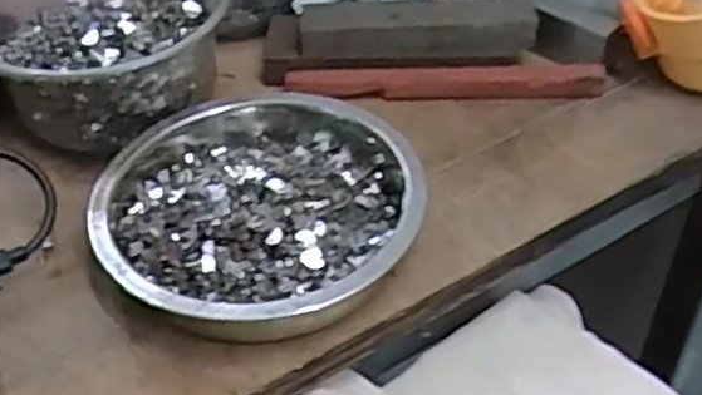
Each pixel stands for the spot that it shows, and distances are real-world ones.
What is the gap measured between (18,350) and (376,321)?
12.9 centimetres

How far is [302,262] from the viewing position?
0.302 meters

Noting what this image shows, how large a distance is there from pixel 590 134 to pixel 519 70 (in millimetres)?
47

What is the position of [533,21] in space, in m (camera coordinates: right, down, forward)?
(0.083, -0.080, 0.401)

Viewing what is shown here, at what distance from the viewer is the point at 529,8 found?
40.5 centimetres

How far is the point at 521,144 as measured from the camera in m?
0.386

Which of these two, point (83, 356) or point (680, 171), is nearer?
point (83, 356)

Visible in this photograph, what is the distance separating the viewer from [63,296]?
0.334 metres

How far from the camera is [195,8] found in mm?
403

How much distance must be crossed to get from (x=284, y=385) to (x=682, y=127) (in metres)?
0.215

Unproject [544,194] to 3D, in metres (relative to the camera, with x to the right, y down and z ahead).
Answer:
(0.080, -0.001, 0.363)

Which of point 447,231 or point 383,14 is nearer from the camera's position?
point 447,231

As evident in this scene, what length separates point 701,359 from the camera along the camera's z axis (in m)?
0.532

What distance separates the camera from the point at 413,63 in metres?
0.412

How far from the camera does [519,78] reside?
1.346 feet

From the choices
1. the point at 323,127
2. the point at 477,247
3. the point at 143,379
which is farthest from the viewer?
the point at 323,127

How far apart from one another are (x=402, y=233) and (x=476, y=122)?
4.20 inches

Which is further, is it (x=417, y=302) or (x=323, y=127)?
(x=323, y=127)

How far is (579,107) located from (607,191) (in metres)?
0.056

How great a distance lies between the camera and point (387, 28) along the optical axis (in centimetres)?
41.1

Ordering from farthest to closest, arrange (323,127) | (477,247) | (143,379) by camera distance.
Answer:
(323,127) → (477,247) → (143,379)

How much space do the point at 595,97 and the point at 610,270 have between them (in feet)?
0.701

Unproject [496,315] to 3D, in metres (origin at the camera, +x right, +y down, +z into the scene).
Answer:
(0.061, 0.049, 0.367)
